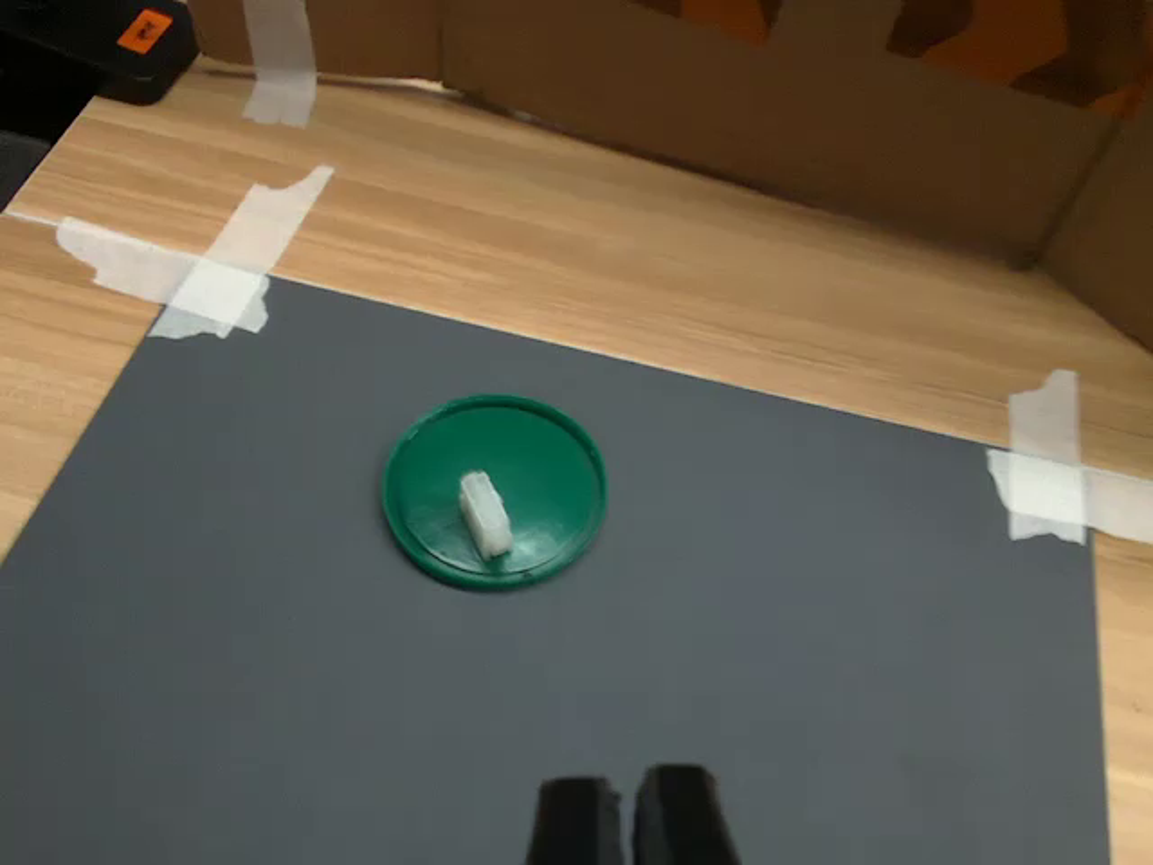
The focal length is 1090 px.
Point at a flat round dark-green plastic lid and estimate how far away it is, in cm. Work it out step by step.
Position in the image: (550, 442)
Endpoints: (381, 492), (608, 492)
Apparent size = 608 - 381 = 227 px
Actual size ≈ 9.0 cm
Depth = focal length × actual size / apparent size = 1090 × 9.0 / 227 = 43.2 cm
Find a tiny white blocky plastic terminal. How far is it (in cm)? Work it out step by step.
Position in the image: (483, 510)
Endpoints: (467, 473), (503, 555)
Apparent size = √((503 - 467)² + (555 - 473)²) = 90 px
Actual size ≈ 3.4 cm
Depth = focal length × actual size / apparent size = 1090 × 3.4 / 90 = 41.2 cm
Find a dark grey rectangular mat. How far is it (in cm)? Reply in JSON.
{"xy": [811, 631], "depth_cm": 41.5}
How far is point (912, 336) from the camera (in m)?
0.51
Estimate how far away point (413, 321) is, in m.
0.49
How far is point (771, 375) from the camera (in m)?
0.49
